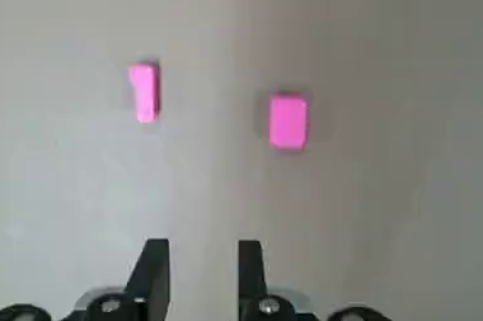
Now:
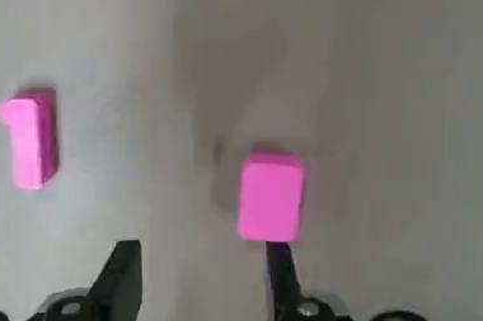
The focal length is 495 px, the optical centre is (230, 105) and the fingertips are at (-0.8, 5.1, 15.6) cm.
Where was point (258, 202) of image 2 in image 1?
[281, 123]
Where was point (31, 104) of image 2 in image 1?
[150, 69]
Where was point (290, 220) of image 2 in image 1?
[300, 134]
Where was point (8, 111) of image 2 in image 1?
[135, 74]
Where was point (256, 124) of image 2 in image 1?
[280, 75]
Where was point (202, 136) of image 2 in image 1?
[247, 88]
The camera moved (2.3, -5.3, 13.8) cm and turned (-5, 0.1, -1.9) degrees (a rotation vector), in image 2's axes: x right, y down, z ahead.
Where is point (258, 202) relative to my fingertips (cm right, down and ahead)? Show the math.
Same point in image 1: (281, 123)
Lens distortion: small
Corrected for the turn = (281, 123) rotated by (5, -0.1, 1.9) degrees = (280, 81)
Shift in y = 81 − 202 = -121 px
Pixels from centre = 81 − 105 = -24 px
Depth = (focal length × move down − pixels from centre × move ahead) ÷ shift = (495 × (-5.3) − (-24) × 13.8) ÷ (-121) = (-2623.5 − (-331.2)) ÷ (-121) = -2292.3 ÷ (-121) = 18.9 cm
Right of the camera = (x − centre x) × depth ÷ focal length = (258 − 230) × 18.9 ÷ 495 = 1.1 cm
Down from the camera = (y − centre y) × depth ÷ focal length = (202 − 105) × 18.9 ÷ 495 = 3.7 cm
From the fingertips = (right, down, depth) − fingertips = (1.1, 3.7, 18.9) − (-0.8, 5.1, 15.6) = (1.9, -1.4, 3.3) cm
Between the fingers? no
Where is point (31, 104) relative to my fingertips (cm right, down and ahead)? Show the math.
Same point in image 1: (150, 69)
Lens distortion: small
Corrected for the turn = (150, 69) rotated by (5, -0.1, 1.9) degrees = (150, 22)
Shift in x = 150 − 31 = 119 px
Pixels from centre = 150 − 230 = -80 px
Depth = (focal length × move right − pixels from centre × move ahead) ÷ shift = (495 × 2.3 − (-80) × 13.8) ÷ 119 = (1138.5 − (-1104)) ÷ 119 = 2242.5 ÷ 119 = 18.8 cm
Right of the camera = (x − centre x) × depth ÷ focal length = (31 − 230) × 18.8 ÷ 495 = -7.6 cm
Down from the camera = (y − centre y) × depth ÷ focal length = (104 − 105) × 18.8 ÷ 495 = 0.0 cm
From the fingertips = (right, down, depth) − fingertips = (-7.6, 0.0, 18.8) − (-0.8, 5.1, 15.6) = (-6.8, -5.1, 3.2) cm
Between the fingers? no
